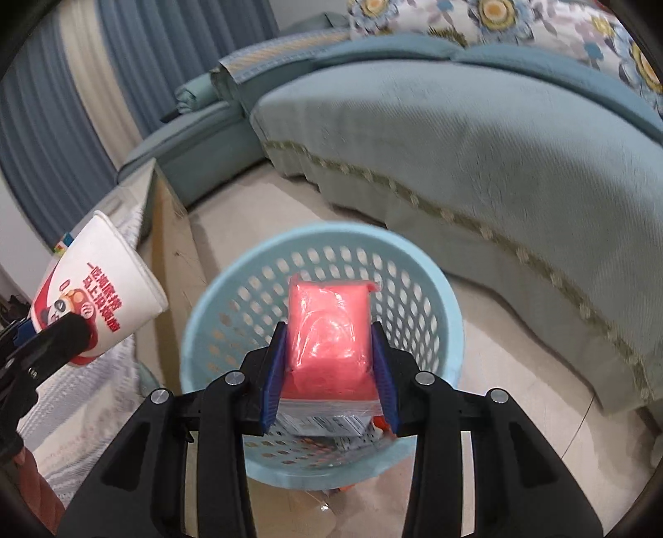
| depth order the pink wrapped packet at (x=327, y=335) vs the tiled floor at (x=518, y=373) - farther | the tiled floor |
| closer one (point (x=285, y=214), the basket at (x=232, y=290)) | the basket at (x=232, y=290) |
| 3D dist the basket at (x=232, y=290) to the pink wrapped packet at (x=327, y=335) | 22 cm |
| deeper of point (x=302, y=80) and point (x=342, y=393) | point (x=302, y=80) |
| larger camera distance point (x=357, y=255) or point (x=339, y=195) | point (x=339, y=195) |
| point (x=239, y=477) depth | 4 cm |
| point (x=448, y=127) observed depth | 33 cm |
